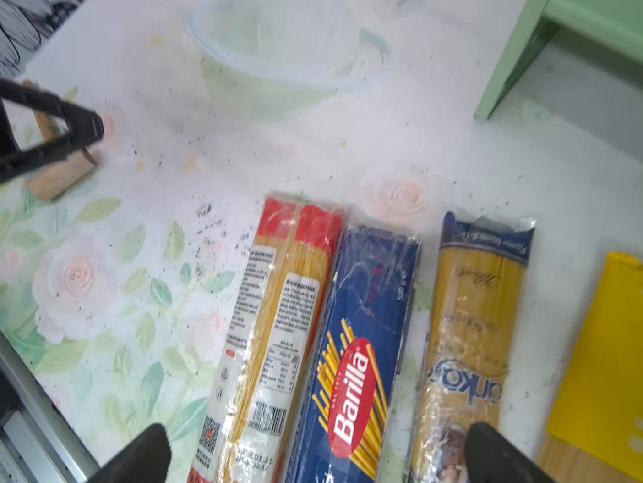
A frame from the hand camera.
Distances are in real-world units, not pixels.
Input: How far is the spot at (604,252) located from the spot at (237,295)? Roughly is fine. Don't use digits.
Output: thirty-four centimetres
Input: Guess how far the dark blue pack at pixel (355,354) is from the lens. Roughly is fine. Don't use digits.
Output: twenty-four centimetres
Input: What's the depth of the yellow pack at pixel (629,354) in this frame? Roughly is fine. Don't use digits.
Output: twenty-three centimetres
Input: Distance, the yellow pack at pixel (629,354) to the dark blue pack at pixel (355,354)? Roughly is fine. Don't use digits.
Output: twenty centimetres
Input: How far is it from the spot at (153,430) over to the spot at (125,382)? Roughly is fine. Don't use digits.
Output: twenty-eight centimetres
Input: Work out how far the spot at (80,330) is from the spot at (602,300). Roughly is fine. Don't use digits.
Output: fifty centimetres
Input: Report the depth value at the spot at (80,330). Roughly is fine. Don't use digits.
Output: thirty-two centimetres
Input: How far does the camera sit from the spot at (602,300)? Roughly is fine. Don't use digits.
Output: twenty-five centimetres
